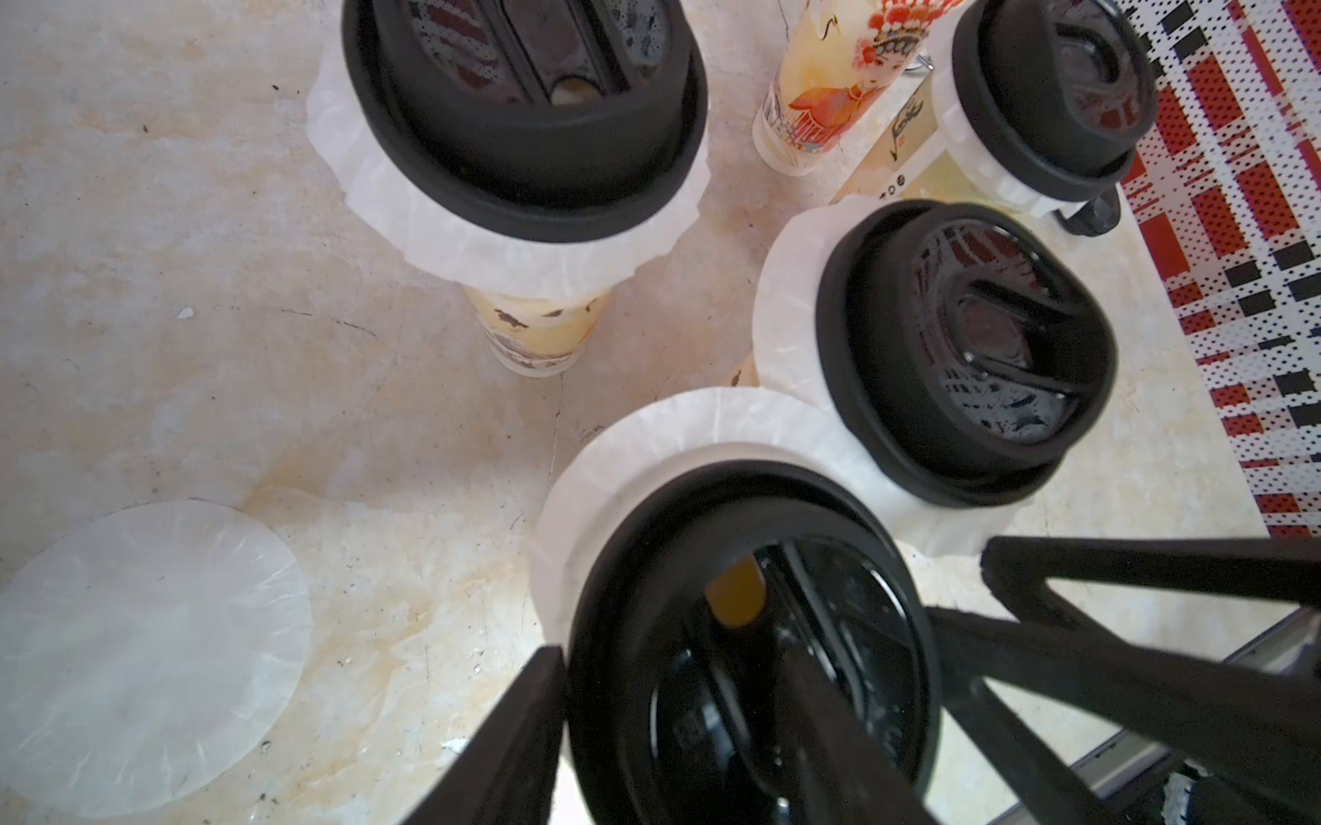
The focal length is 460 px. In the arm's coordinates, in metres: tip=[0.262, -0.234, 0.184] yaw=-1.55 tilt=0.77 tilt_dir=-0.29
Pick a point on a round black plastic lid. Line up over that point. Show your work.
Round black plastic lid: at (965, 339)
Going straight down, the gripper lands at: (667, 669)
Error right in the image ≈ 0.076 m
Error up in the image ≈ 0.070 m
Image right, in the arm's axes = (cos(yaw), sin(yaw)) = (cos(-1.55), sin(-1.55)) = (0.021, -1.000)
Image up, in the arm's axes = (-sin(yaw), cos(yaw)) = (1.000, 0.021)
Move = error right × image right + error up × image up = 0.076 × (0.021, -1.000) + 0.070 × (1.000, 0.021) = (0.072, -0.075) m
Target = tip + move = (0.262, -0.234) + (0.072, -0.075) = (0.334, -0.309) m
Length of the move = √(0.072² + (-0.075)²) = 0.104 m
Lined up already (within 0.02 m)? 0.104 ≥ 0.02, so no
